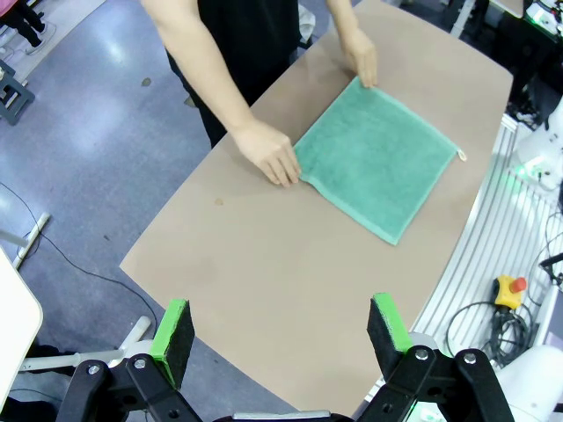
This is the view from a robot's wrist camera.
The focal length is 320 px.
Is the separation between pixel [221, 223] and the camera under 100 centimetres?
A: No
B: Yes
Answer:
B
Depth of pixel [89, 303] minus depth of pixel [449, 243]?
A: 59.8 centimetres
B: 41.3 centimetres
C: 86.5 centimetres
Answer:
C
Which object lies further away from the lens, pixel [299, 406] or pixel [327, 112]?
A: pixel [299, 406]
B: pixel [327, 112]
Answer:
B
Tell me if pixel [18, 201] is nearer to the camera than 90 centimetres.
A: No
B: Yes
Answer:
A
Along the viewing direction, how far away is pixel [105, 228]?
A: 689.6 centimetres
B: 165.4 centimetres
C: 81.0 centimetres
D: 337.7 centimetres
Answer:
B
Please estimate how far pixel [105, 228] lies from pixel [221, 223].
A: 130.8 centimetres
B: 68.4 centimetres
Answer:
A
